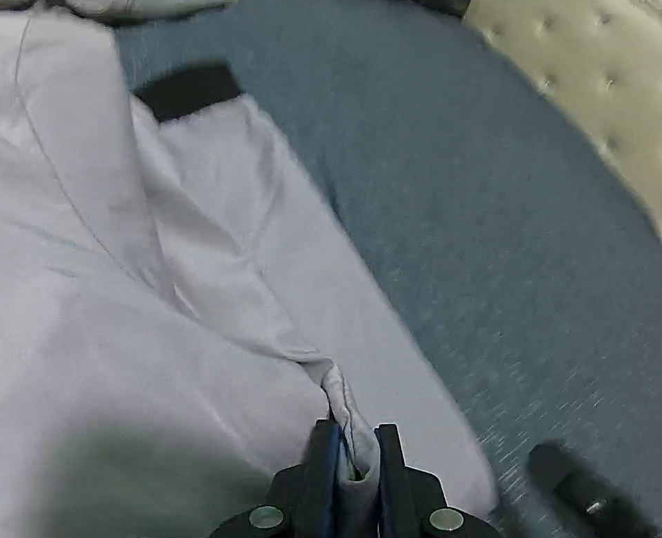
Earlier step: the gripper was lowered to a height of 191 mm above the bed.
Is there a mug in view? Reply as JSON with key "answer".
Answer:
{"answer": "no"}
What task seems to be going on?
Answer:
A gripper is handling a garment on a bed, perhaps to fold or straighten it.
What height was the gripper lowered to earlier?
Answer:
191 mm above the bed
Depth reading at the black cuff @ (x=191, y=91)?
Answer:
Measured from the camera, the black cuff @ (x=191, y=91) is 25.0 centimetres away.
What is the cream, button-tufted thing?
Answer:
a padded headboard
